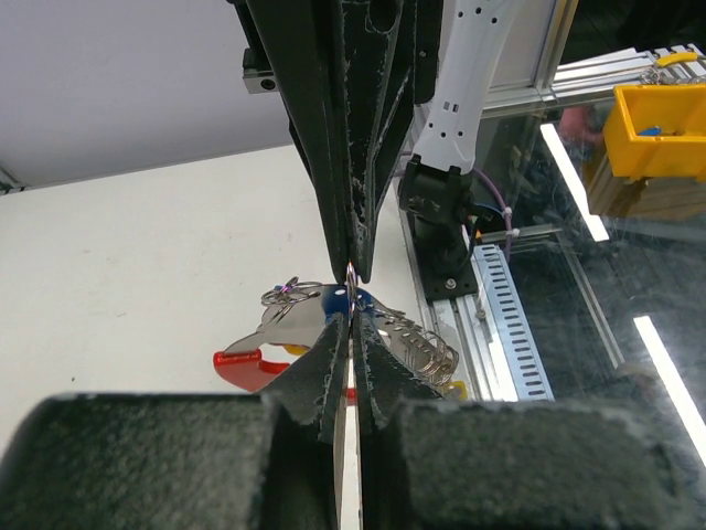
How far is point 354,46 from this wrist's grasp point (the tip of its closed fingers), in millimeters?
85

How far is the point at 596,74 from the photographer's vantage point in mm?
767

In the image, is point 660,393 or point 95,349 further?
point 95,349

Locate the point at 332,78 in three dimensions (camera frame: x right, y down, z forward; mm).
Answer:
(-6, -54, 123)

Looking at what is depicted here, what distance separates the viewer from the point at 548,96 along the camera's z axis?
747mm

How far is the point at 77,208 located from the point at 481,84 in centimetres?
68.0

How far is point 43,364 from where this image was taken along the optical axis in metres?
0.58

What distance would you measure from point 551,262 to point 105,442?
61.2 centimetres

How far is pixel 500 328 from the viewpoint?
1.752ft

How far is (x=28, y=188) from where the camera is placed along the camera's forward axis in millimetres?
820

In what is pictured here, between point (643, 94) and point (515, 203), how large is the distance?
0.799 feet

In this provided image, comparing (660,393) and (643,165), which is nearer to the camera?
(660,393)

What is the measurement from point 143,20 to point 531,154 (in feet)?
1.99

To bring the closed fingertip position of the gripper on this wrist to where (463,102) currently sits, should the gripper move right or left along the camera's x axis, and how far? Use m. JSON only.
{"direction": "right", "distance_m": 0.114}

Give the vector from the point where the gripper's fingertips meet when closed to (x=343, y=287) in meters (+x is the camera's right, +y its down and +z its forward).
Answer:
(-0.004, -0.012, 0.001)

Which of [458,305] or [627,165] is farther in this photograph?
[627,165]

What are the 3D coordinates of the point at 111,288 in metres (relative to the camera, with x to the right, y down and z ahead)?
(-0.358, 0.029, 0.636)

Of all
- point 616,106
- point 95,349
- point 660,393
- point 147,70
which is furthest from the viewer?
point 147,70

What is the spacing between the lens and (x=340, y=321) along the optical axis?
0.13 m

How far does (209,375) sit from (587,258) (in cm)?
51.6

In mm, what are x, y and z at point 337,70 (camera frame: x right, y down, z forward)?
(-5, -56, 121)

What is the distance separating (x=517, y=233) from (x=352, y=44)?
1.741 ft

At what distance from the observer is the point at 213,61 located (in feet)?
2.18

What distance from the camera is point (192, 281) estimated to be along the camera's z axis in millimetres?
626

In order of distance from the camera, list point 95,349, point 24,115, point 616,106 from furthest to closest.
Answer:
point 24,115 > point 616,106 > point 95,349

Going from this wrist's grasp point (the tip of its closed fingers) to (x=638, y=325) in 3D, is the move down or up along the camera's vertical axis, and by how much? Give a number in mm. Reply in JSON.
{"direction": "down", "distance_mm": 49}

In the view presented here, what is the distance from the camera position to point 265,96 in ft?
2.37
